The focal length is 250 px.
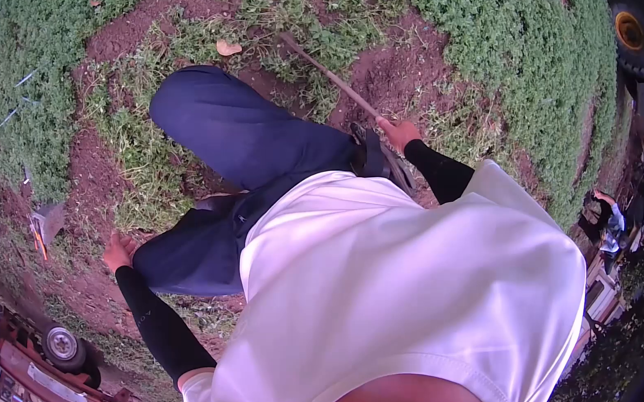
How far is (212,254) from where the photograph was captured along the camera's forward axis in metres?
0.48

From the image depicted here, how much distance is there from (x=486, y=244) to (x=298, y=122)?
0.34 meters

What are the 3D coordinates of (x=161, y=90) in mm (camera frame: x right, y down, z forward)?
(-254, -173, 313)

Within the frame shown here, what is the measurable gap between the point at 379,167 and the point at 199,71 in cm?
32.8

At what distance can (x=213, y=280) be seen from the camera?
47.7 cm

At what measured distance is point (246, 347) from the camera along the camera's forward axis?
20.0 centimetres

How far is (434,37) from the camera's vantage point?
737mm

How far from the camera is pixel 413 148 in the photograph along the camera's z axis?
520 millimetres

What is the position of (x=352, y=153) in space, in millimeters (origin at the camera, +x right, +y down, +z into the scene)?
(59, -89, 465)

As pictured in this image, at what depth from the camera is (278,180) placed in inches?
15.99

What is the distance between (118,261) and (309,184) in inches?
17.81

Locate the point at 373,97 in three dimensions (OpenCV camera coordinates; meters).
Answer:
(0.172, -0.338, 0.765)

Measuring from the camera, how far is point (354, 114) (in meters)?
0.81

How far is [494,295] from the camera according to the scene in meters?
0.13

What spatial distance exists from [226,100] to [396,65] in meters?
0.67

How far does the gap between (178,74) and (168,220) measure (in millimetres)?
673

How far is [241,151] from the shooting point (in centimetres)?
38.7

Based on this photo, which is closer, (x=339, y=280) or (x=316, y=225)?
(x=339, y=280)

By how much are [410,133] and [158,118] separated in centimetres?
53.3
